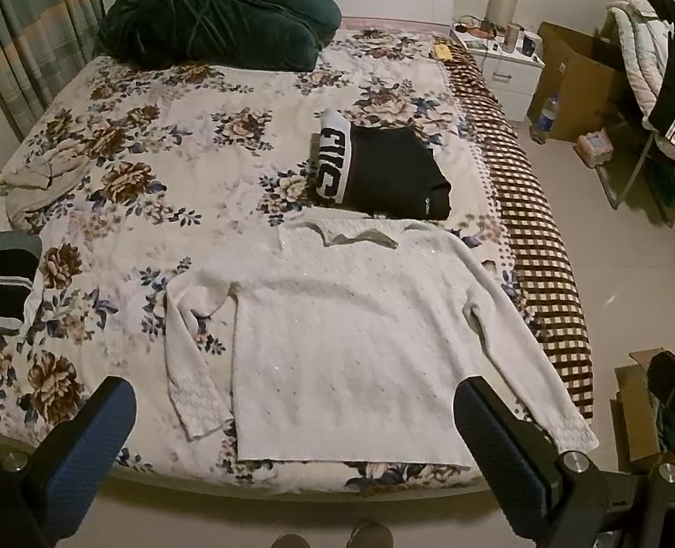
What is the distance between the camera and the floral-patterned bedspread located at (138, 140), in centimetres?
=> approx. 100.0 cm
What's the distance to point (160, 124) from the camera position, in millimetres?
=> approx. 1038 mm
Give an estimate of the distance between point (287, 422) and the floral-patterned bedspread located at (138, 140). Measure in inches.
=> approx. 35.3 in
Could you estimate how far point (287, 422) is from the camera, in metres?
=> approx. 0.669 m
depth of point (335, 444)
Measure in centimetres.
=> approx. 65.4 cm
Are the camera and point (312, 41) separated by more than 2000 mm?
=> no
